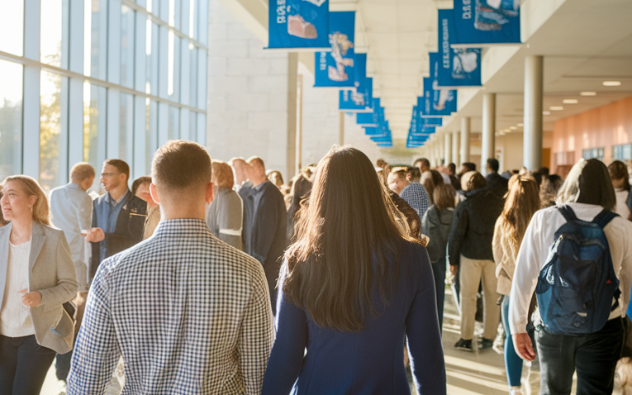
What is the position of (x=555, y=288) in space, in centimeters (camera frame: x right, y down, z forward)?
(124, 48, 413)

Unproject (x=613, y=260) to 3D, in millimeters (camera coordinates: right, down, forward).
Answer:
(1569, 336, 4229)

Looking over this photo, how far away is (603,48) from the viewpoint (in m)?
16.4

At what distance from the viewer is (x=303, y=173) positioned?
892 centimetres

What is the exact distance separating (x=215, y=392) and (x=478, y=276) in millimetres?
5977

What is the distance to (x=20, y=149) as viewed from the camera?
1088cm

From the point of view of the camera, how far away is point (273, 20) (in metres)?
11.6

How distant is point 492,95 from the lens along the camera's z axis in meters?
25.7

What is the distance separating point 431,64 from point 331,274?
18.5 metres

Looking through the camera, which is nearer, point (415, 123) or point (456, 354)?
point (456, 354)

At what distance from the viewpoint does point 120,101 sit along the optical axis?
48.1 ft

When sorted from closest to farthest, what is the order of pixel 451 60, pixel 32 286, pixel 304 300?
pixel 304 300 → pixel 32 286 → pixel 451 60

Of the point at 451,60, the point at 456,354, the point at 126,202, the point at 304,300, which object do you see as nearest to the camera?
the point at 304,300

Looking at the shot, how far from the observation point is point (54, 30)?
11.7 meters

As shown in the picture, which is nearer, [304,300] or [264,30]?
[304,300]

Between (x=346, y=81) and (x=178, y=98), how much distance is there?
474 cm

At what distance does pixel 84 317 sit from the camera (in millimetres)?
2443

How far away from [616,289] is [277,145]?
16421 mm

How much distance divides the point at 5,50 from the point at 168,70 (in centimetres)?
804

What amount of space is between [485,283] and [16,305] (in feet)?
17.2

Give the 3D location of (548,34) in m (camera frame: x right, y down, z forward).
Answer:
(4.29, -3.03, 14.78)

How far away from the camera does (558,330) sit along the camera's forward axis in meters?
4.16

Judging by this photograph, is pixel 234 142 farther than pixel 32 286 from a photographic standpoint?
Yes
